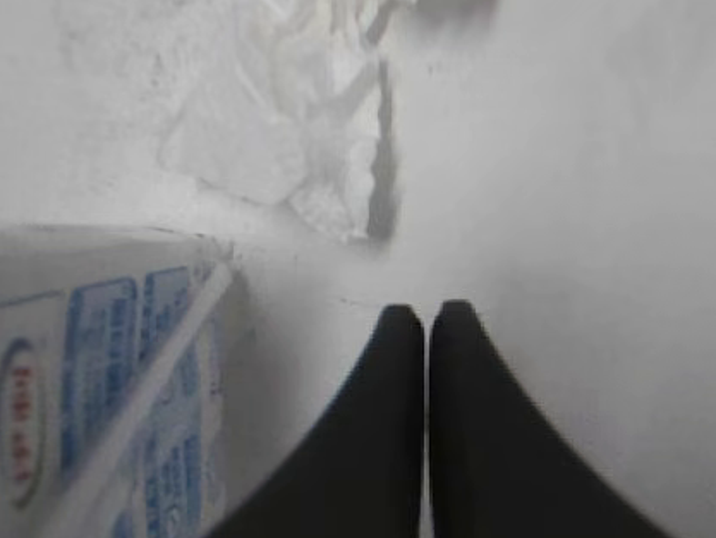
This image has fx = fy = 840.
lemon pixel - Not in the image
